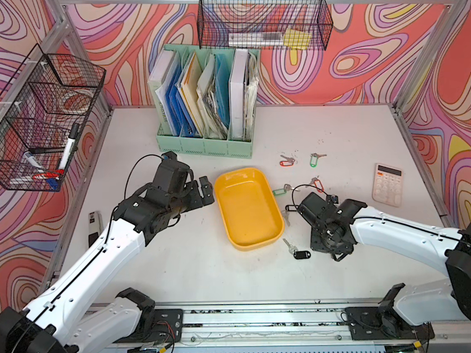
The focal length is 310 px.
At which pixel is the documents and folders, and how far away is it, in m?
(199, 95), 0.946 m
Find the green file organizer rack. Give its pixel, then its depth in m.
(166, 142), 1.047 m
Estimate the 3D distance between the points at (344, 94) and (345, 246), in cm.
67.0
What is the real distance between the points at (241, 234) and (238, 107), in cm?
39.2
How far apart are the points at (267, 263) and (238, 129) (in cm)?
44.1
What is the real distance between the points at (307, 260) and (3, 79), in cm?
89.7
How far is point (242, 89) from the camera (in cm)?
93.4
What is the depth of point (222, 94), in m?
0.99
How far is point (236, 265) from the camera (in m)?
0.85
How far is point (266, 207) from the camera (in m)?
0.94
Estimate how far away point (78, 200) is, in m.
1.04
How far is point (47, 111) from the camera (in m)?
0.84
